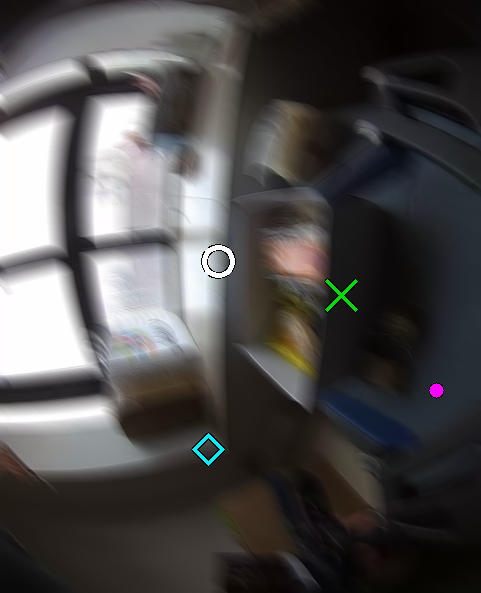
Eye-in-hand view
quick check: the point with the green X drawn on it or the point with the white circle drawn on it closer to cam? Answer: The point with the green X drawn on it.
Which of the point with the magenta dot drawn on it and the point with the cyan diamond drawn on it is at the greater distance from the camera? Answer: The point with the cyan diamond drawn on it.
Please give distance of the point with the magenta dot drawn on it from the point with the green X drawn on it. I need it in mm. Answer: 199 mm.
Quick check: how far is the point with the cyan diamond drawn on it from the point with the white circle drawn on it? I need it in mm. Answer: 791 mm.
